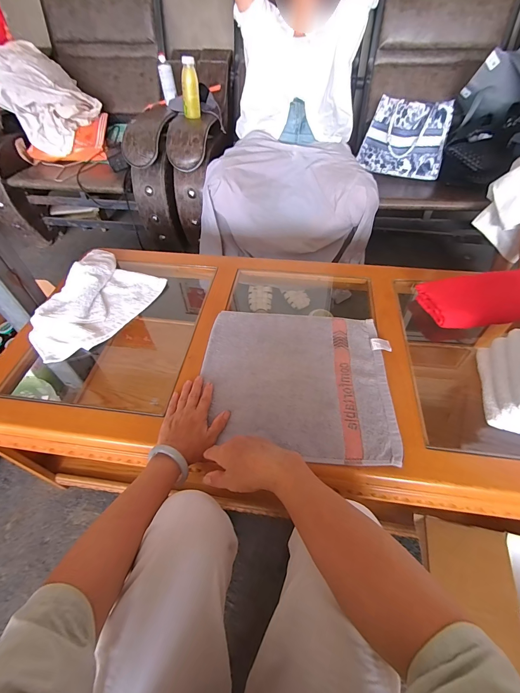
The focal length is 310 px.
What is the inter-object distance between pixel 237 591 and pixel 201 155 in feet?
4.26

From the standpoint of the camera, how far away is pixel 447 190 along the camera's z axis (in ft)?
4.33

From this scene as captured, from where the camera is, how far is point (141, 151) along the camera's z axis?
108.4cm

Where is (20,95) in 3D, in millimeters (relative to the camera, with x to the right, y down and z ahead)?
(-956, -1002, 1240)

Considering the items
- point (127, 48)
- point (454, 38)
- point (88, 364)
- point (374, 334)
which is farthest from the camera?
point (127, 48)

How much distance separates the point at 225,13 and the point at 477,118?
44.23 inches

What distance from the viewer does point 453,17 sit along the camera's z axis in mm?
1221

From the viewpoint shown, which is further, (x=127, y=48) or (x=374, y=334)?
(x=127, y=48)

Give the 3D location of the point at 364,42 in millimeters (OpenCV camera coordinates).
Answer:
(434, -1266, 1295)

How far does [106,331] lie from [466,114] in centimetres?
154.8

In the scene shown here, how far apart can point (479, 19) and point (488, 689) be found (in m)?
1.93

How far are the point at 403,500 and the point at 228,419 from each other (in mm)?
325

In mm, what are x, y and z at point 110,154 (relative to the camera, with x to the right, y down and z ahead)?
(-638, -824, 1332)

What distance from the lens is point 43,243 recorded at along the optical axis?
157.6cm

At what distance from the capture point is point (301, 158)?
3.770ft

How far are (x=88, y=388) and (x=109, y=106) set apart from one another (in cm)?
137.8

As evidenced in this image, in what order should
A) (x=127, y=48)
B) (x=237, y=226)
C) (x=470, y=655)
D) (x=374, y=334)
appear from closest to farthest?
1. (x=470, y=655)
2. (x=374, y=334)
3. (x=237, y=226)
4. (x=127, y=48)

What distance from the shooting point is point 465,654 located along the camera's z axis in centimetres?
23.9

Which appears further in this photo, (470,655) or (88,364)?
(88,364)

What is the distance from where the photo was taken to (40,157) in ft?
4.56

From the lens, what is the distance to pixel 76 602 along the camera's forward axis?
0.30 meters

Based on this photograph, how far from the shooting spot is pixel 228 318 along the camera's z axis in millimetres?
705

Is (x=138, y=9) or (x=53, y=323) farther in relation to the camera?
(x=138, y=9)
